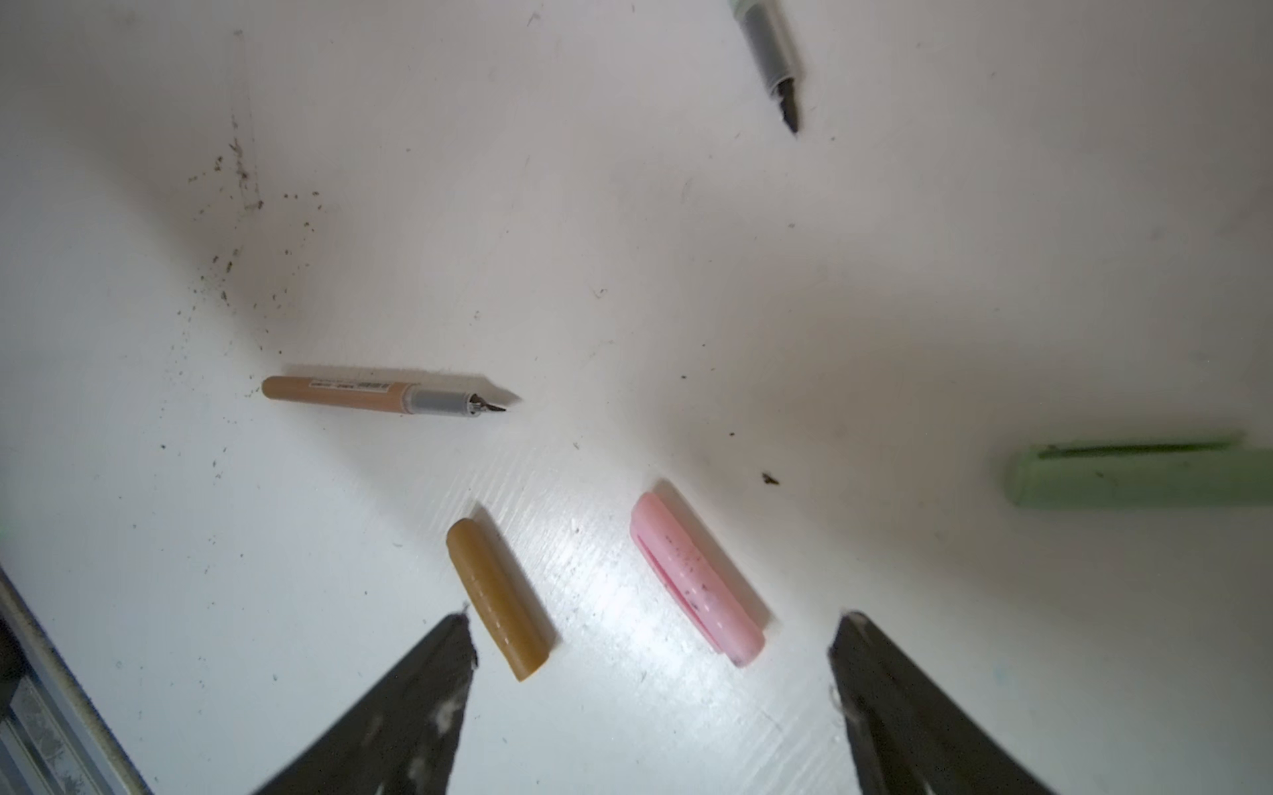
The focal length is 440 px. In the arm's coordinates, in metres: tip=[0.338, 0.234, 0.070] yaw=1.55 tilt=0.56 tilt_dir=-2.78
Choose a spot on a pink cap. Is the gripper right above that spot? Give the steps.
Pink cap: pixel (695, 582)
Going straight down, the gripper lands at: (686, 564)
Offset right in the image ≈ 0.003 m
Offset up in the image ≈ -0.005 m
Image right, in the arm's axes = (cos(yaw), sin(yaw)) = (cos(1.55), sin(1.55)) = (0.021, 1.000)
Image up, in the arm's axes = (-sin(yaw), cos(yaw)) = (-1.000, 0.021)
Move = offset right * image right + offset up * image up = 0.003 * (0.021, 1.000) + (-0.005) * (-1.000, 0.021) = (0.005, 0.003) m
Target = tip + move = (0.338, 0.234) + (0.005, 0.003) = (0.343, 0.237) m
Distance to move = sqrt(0.005^2 + 0.003^2) = 0.006 m
Lined up (within 0.02 m)? 0.006 < 0.02, so yes
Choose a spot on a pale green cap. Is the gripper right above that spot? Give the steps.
Pale green cap: pixel (1136, 475)
Going straight down, the gripper lands at: (686, 564)
Offset right in the image ≈ 0.121 m
Offset up in the image ≈ 0.032 m
Image right, in the arm's axes = (cos(yaw), sin(yaw)) = (cos(1.55), sin(1.55)) = (0.021, 1.000)
Image up, in the arm's axes = (-sin(yaw), cos(yaw)) = (-1.000, 0.021)
Move = offset right * image right + offset up * image up = 0.121 * (0.021, 1.000) + 0.032 * (-1.000, 0.021) = (-0.029, 0.122) m
Target = tip + move = (0.338, 0.234) + (-0.029, 0.122) = (0.309, 0.356) m
Distance to move = sqrt((-0.029)^2 + 0.122^2) = 0.125 m
Lined up (within 0.02 m)? 0.125 >= 0.02, so no
